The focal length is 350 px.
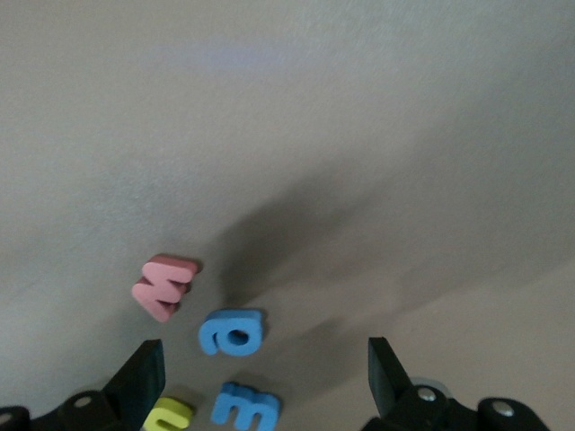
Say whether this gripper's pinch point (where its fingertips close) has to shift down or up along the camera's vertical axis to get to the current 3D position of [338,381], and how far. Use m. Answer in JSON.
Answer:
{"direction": "down", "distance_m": 0.033}

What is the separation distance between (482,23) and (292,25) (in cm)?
7.7

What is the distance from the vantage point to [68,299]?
0.19m

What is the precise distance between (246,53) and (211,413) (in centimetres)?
20.0

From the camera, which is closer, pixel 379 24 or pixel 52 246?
pixel 379 24

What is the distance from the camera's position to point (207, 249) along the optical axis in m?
0.18

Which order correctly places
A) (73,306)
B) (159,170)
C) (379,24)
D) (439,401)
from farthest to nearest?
1. (73,306)
2. (159,170)
3. (379,24)
4. (439,401)

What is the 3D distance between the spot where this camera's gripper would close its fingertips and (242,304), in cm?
2.9

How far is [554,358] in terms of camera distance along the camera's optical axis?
0.605 feet

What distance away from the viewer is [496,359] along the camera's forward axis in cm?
18.6

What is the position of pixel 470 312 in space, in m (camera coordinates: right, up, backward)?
(0.094, -0.050, -0.179)

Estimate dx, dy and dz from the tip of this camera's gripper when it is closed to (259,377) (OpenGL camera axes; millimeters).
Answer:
(-7, -32, -35)

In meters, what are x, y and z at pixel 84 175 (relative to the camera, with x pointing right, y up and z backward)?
(-0.100, 0.020, -0.168)

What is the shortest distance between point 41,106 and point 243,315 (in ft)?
0.45

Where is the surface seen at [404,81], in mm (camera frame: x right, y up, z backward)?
(49, 58, -148)

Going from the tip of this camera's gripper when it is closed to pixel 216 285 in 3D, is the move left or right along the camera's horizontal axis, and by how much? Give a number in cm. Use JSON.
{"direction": "left", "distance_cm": 2.7}

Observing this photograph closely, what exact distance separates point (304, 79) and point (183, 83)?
5.3 cm

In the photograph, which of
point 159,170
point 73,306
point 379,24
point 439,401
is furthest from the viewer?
point 73,306

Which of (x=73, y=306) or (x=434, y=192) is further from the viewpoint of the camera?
(x=73, y=306)

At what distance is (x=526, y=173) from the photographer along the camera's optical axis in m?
0.16

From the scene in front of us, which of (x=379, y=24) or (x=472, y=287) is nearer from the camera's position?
(x=379, y=24)

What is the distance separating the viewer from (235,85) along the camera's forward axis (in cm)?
15.2

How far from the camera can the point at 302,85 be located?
151mm

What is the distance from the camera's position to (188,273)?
6.83 inches

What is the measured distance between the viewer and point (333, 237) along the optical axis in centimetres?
17.1

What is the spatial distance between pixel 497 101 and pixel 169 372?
218 mm

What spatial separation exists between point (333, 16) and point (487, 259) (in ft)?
0.44
